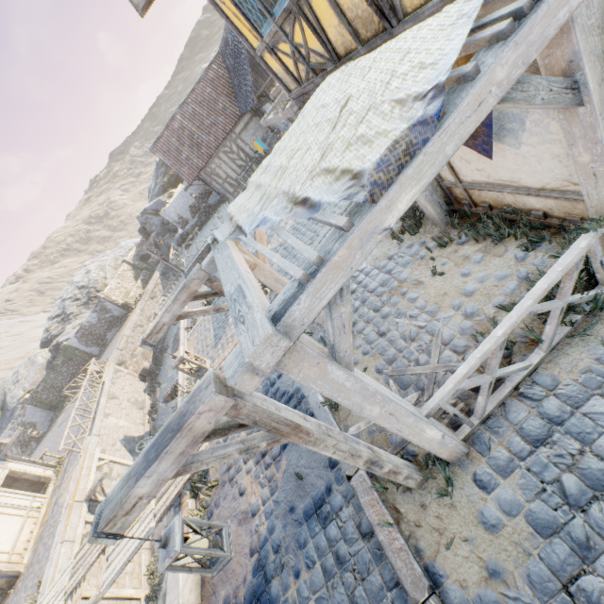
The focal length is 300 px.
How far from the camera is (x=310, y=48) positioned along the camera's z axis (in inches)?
177

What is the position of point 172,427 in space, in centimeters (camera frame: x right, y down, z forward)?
(-93, 90, 216)

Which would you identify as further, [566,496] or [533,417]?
[533,417]

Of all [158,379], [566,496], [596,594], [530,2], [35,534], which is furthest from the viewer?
[158,379]

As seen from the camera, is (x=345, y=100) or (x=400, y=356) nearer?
(x=345, y=100)

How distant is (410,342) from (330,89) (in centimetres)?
364

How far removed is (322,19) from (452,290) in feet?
13.3

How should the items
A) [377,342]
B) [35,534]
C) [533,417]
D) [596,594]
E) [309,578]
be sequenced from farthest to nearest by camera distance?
[35,534] → [377,342] → [309,578] → [533,417] → [596,594]

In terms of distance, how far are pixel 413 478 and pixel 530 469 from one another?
114 cm

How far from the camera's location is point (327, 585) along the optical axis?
376cm

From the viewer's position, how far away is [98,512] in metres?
2.30

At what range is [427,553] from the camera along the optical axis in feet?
10.5

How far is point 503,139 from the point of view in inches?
135

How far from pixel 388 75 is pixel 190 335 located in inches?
486

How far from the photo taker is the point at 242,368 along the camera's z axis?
196cm

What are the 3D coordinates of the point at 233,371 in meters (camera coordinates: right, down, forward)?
(-0.45, 0.46, 2.00)

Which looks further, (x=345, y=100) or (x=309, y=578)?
(x=309, y=578)

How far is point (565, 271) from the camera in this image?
2.84 metres

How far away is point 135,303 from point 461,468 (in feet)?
109

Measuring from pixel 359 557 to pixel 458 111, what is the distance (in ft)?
15.1

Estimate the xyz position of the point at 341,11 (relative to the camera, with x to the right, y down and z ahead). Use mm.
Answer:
(448, -3320, 3455)

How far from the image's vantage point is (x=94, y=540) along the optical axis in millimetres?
2193

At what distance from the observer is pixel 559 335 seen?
10.8ft
